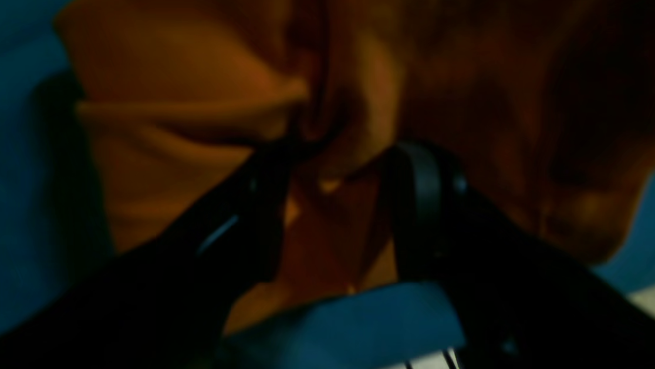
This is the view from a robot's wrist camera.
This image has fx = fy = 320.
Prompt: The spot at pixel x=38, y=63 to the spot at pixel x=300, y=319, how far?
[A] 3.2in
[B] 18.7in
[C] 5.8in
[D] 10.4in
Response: C

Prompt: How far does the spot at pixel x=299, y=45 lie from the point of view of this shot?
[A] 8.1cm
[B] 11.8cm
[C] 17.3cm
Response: B

